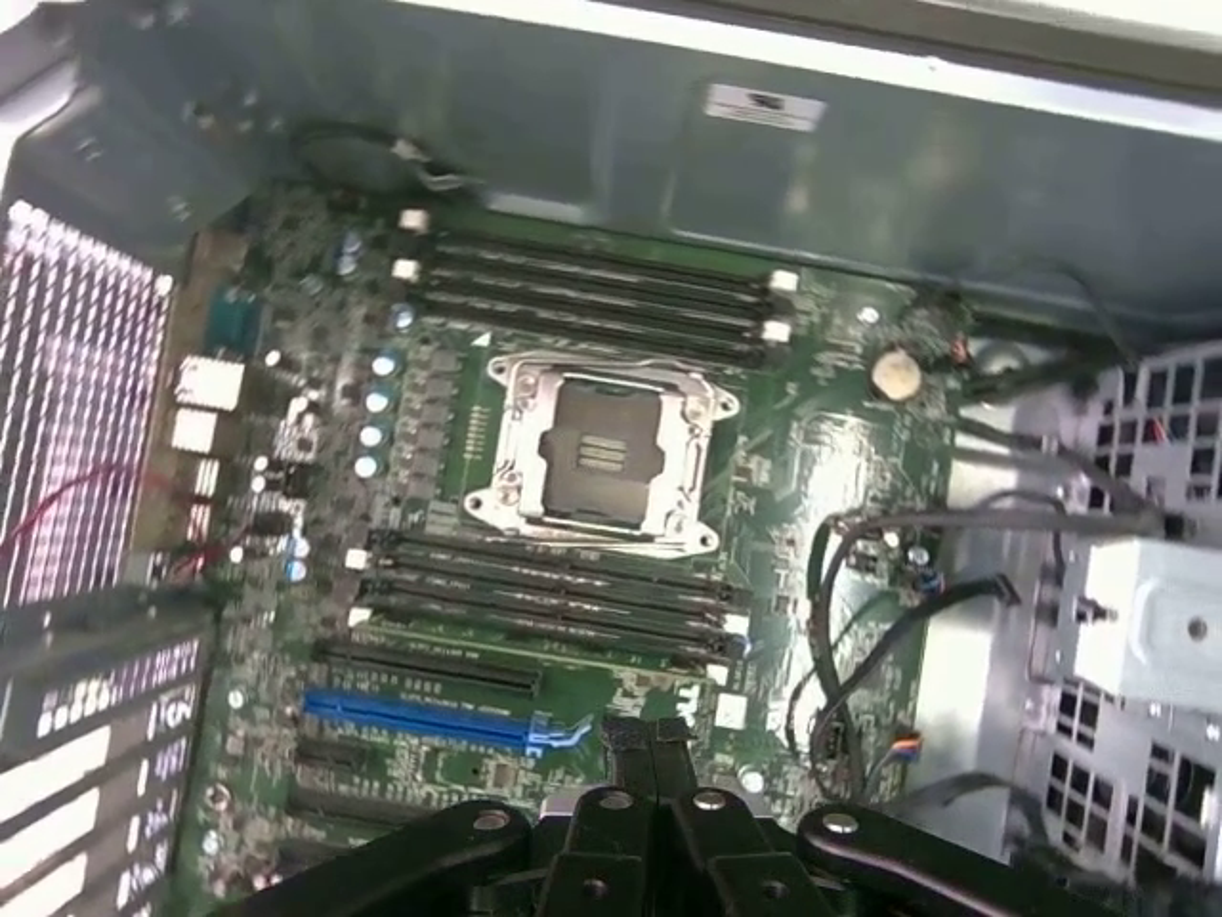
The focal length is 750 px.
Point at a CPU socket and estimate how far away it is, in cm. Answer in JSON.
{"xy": [604, 438], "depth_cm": 30.4}
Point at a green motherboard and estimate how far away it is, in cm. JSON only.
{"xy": [409, 325], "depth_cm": 30.5}
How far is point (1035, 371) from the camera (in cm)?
32.5
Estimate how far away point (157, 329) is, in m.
0.265
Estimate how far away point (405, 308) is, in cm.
30.6
